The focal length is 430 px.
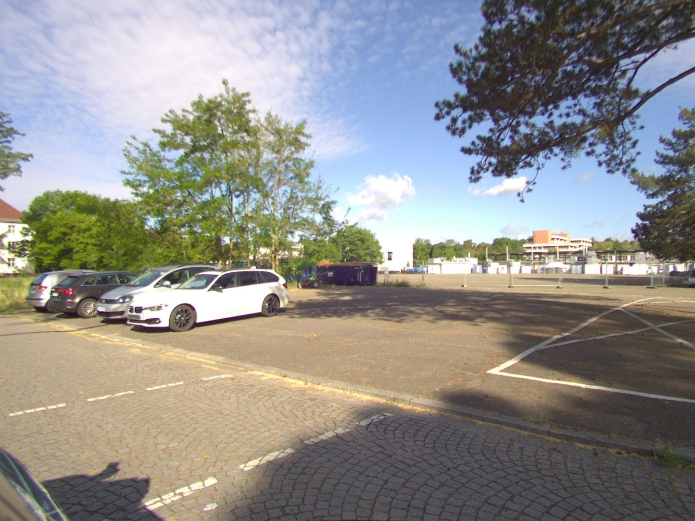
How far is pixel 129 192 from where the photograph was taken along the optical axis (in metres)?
22.3

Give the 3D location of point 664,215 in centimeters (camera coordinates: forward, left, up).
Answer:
(3729, -2792, 380)

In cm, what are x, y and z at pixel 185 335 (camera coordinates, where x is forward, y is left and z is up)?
(1044, 384, -175)

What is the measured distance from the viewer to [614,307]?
1363 centimetres

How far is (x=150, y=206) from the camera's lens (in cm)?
2146

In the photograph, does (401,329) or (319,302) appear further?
(319,302)

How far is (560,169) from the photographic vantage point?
1163cm

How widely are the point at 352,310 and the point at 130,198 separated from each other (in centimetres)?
1511

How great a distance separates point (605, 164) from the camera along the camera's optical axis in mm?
13846

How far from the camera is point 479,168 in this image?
1075 centimetres

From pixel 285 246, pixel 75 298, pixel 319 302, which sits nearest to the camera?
pixel 75 298

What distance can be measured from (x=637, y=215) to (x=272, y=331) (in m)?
39.8

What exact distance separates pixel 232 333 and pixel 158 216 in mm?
9754

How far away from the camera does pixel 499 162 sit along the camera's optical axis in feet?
37.4

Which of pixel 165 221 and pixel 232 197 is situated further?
pixel 232 197

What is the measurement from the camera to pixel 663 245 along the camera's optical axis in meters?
37.0

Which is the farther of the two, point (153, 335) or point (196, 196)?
point (196, 196)

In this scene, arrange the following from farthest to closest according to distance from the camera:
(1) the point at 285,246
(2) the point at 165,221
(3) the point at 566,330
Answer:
(1) the point at 285,246 > (2) the point at 165,221 > (3) the point at 566,330

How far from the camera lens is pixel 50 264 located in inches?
2897

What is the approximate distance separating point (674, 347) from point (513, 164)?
608cm

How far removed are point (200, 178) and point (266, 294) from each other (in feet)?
39.5

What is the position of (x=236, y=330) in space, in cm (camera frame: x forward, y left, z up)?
(1093, 278, -169)

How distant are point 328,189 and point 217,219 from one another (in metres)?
7.67
